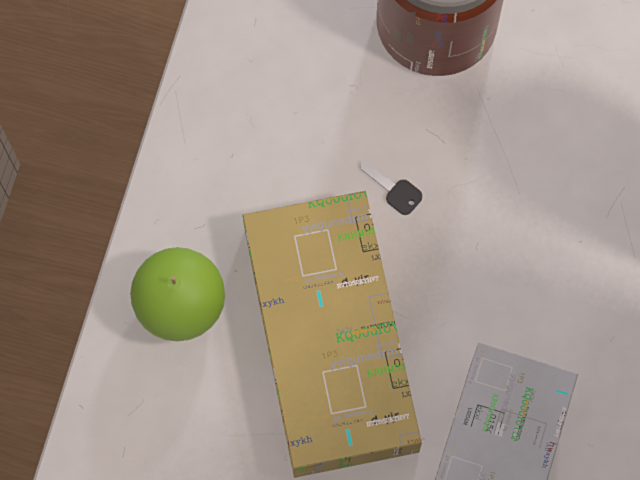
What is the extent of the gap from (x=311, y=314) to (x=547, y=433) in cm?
17.7

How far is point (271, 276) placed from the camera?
1.177 m

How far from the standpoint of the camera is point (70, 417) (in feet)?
3.890

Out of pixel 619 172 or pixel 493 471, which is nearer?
pixel 493 471

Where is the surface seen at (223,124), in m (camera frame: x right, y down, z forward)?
(-0.069, -0.082, 1.248)

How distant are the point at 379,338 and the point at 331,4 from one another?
26.3cm

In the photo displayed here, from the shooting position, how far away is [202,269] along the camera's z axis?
1.161 meters

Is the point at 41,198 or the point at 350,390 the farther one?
the point at 41,198

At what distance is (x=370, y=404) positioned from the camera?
45.30 inches

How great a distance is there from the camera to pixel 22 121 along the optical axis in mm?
2199

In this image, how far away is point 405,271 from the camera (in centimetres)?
121.5

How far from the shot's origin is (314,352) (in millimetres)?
1161

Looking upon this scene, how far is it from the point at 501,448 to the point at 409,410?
0.073 metres

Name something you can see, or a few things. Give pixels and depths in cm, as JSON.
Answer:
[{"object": "box", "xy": [331, 334], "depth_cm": 116.5}]

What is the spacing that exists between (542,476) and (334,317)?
175 mm

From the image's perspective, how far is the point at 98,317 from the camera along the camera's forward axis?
1.206 metres

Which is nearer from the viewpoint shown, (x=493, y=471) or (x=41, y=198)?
(x=493, y=471)

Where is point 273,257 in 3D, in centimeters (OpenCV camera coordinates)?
(-3.1, 1.2, 118.1)
